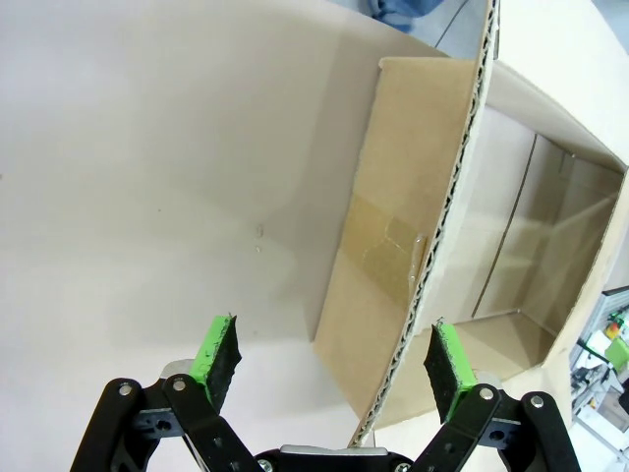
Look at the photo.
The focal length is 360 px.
### Judge whether the point at (296, 60) lies more than 10 centimeters away from the camera.
Yep.

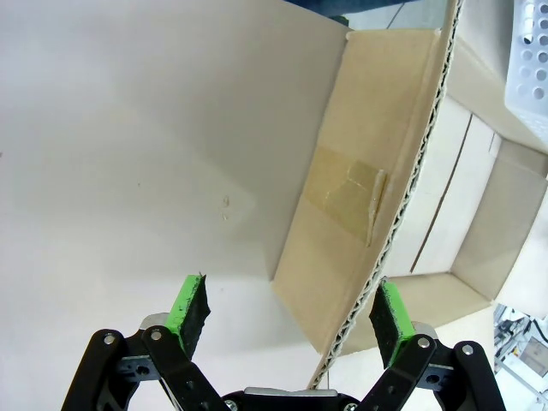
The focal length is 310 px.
### Judge whether the point at (492, 142) lies more than 22 centimeters away from the camera.
Yep.

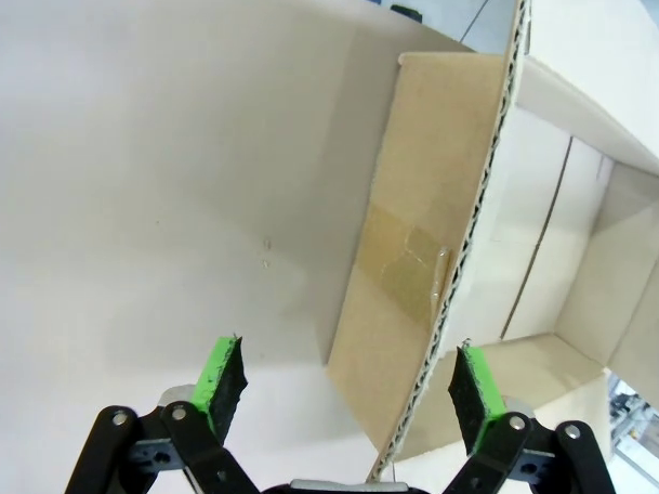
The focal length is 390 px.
### Judge whether the point at (198, 105) lies more than 10 centimeters away from the camera.
Yep.

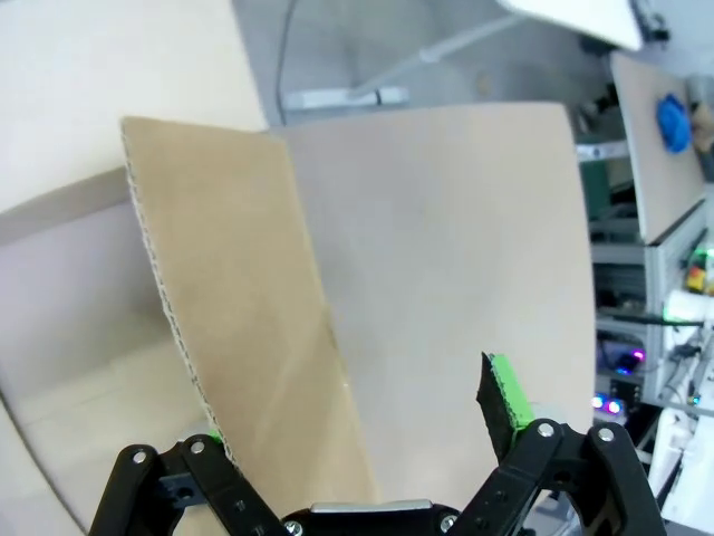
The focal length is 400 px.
### Judge whether the point at (675, 375) lies more than 200 centimeters away from the camera.
Nope.

